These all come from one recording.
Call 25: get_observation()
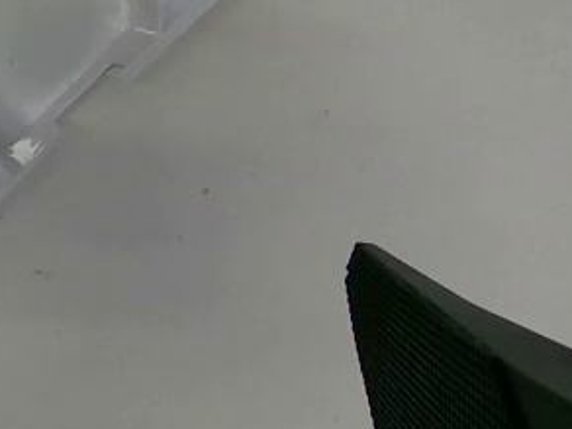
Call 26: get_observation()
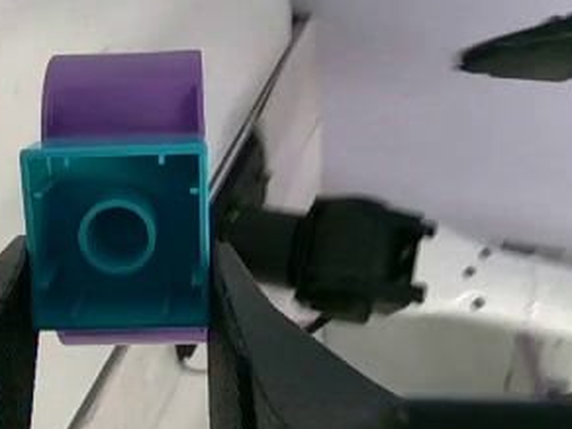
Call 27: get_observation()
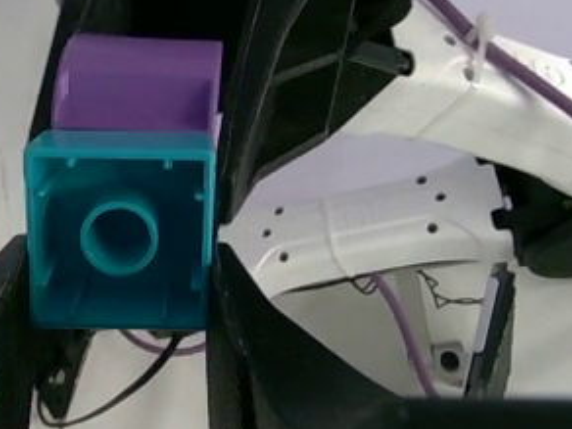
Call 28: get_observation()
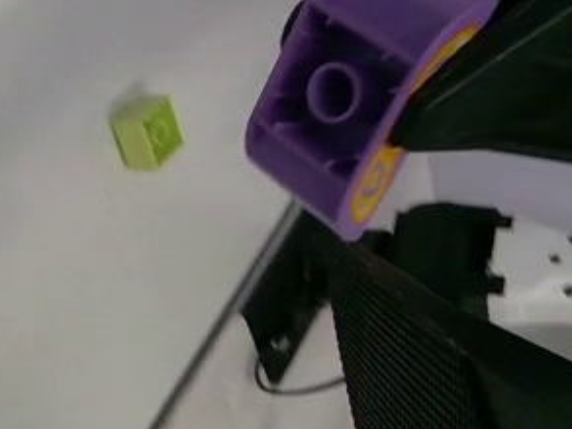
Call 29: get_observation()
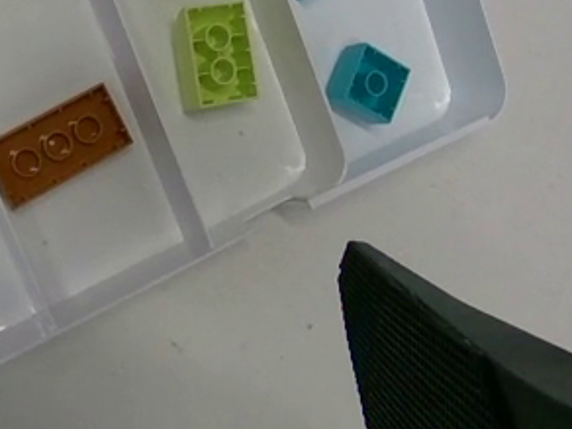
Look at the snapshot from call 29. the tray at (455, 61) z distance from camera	44.2 cm.
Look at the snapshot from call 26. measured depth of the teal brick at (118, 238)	13.2 cm.
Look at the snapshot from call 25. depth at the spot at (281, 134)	33.7 cm.
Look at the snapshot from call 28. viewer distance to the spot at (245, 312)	53.7 cm.
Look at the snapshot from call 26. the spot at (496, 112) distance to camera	80.7 cm.
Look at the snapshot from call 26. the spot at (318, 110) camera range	86.2 cm.
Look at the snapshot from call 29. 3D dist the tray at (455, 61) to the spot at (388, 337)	34.2 cm.
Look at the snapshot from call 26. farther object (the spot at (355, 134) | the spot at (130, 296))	The spot at (355, 134).
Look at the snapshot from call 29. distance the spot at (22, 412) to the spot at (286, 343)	14.2 cm.
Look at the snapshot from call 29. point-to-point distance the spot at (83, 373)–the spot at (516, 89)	30.3 cm.
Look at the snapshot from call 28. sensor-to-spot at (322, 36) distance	16.5 cm.
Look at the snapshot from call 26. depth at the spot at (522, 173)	85.1 cm.
